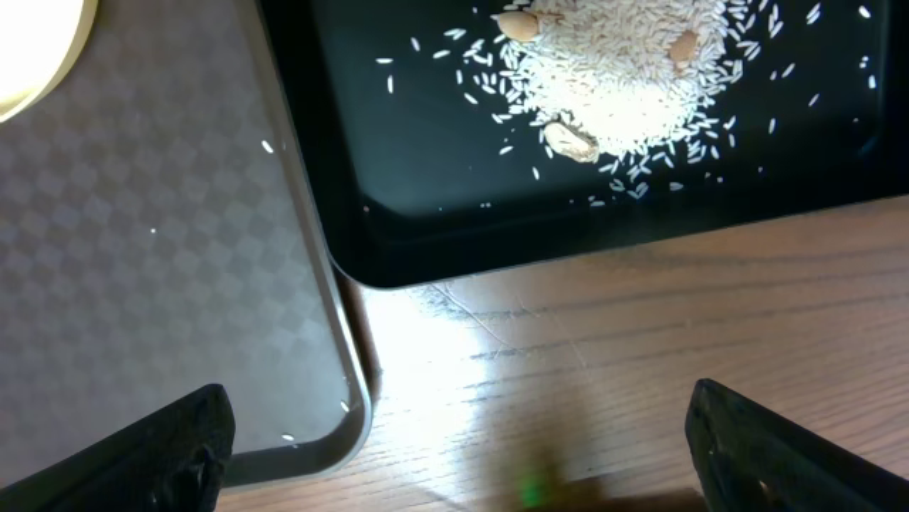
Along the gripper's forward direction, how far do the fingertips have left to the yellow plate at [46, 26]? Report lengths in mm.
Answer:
About 159 millimeters, forward only.
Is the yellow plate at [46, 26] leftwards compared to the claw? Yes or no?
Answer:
Yes
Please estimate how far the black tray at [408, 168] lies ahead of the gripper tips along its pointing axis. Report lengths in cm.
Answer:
The black tray at [408, 168]: 15.1 centimeters.
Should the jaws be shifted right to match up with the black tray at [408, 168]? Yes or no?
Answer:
No
